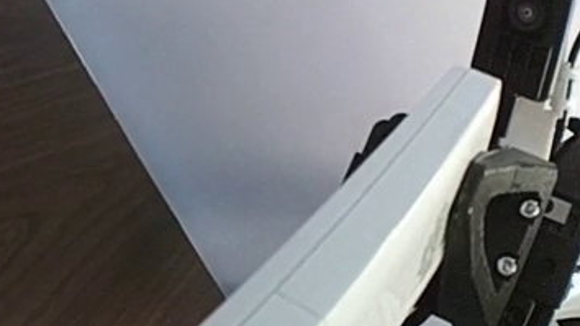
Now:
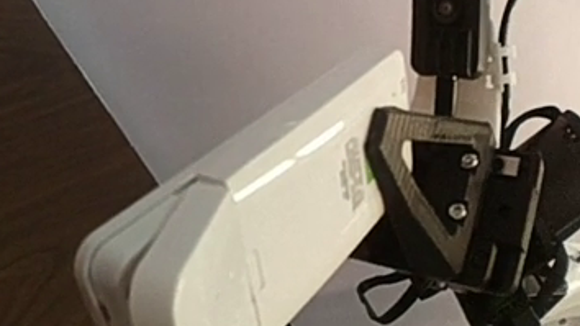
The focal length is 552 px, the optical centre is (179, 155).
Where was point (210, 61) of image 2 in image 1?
[200, 39]
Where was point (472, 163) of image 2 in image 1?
moved
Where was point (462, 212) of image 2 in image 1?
moved
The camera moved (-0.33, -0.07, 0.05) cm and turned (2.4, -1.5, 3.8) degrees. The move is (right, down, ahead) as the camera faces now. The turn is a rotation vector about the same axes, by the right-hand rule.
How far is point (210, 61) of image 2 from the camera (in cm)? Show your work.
Match in image 1: (200, 39)
Lens distortion: small
Without the rotation = (200, 39) rotated by (-2.4, 1.5, -3.8) degrees = (207, 61)
Parallax in x = 207 - 210 = -3 px, too small to triangulate
Depth ≈ 68.3 cm
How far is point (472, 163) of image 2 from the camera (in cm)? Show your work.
Match in image 1: it moved, so can't triangulate
Depth ≈ 19.6 cm
